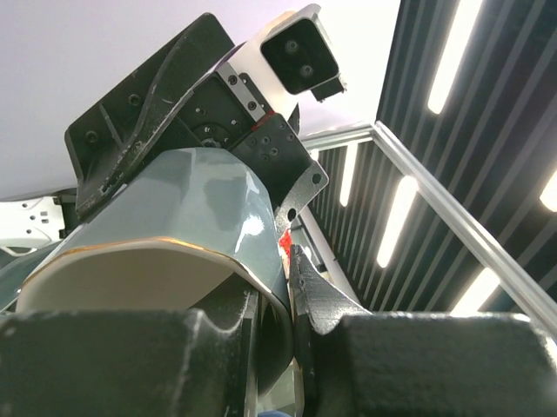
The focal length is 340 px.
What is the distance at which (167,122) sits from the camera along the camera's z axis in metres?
0.158

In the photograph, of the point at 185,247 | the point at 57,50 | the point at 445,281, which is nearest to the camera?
the point at 185,247

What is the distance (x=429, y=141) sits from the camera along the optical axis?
2376 mm

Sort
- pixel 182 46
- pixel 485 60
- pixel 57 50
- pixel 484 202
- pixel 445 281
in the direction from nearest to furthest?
pixel 182 46
pixel 57 50
pixel 485 60
pixel 484 202
pixel 445 281

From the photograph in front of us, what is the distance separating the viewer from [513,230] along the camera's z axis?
1.940 meters

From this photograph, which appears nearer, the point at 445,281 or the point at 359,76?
the point at 359,76

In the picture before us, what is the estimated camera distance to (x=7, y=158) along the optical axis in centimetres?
61.1

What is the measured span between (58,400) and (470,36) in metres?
2.325

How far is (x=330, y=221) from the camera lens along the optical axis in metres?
3.996

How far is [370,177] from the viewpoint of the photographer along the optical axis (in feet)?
10.574

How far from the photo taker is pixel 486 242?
68.6 cm

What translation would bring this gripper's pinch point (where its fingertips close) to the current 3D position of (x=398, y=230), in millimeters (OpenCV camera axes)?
(1046, 158, 2890)

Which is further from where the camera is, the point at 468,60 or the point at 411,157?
the point at 468,60

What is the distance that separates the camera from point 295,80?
0.744 feet

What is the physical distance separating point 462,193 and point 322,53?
2349 mm

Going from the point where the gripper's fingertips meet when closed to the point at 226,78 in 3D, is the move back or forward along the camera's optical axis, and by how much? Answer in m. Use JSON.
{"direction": "forward", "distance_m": 0.062}

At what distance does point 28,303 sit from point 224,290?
0.057m

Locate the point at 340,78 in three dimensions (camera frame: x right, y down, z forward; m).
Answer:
(0.040, -0.089, 0.226)

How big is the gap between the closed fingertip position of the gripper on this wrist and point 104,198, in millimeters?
74

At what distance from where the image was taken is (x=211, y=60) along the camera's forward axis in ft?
0.585

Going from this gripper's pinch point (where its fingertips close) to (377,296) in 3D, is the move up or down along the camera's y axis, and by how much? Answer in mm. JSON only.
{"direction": "down", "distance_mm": 902}

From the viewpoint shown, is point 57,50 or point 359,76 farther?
point 359,76

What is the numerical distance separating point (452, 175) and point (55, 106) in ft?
7.643

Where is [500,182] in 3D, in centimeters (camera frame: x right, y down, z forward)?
(126.5, -16.8, 194.2)

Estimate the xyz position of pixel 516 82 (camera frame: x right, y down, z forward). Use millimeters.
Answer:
(1196, -653, 1712)

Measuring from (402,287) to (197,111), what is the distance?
3.400 m

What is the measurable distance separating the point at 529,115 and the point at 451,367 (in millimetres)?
2121
